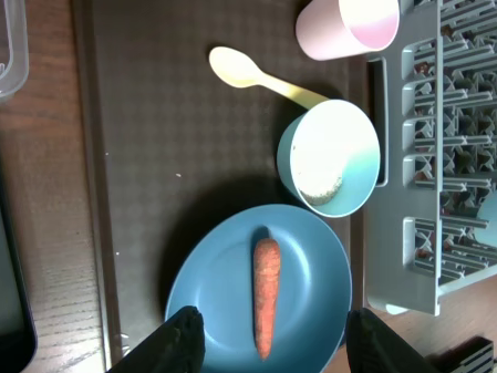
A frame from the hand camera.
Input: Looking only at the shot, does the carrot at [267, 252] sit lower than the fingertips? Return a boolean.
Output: False
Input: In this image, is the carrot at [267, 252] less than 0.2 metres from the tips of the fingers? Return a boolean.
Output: False
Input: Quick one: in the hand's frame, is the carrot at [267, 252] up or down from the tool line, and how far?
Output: Down 0.133 metres
